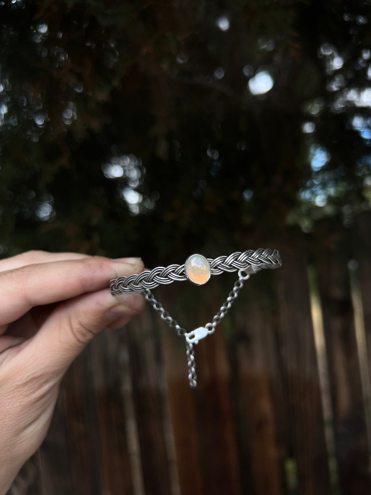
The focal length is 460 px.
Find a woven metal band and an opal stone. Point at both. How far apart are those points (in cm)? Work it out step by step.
Woven metal band: pixel (180, 274), depth ≈ 15.4 cm
Opal stone: pixel (198, 269), depth ≈ 15.3 cm
Offset in the image plane ≈ 0.6 cm
Depth offset = 15.4 - 15.3 = 0.1 cm
Straight-line distance = √(offset in the image plane² + depth offset²) = √(0.6² + 0.1²) = 0.6 cm
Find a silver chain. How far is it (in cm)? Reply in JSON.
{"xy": [208, 326], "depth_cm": 17.3}
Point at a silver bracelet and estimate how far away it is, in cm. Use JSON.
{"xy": [198, 278], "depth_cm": 15.2}
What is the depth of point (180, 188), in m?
0.225
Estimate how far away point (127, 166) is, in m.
0.232
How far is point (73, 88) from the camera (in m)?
0.177
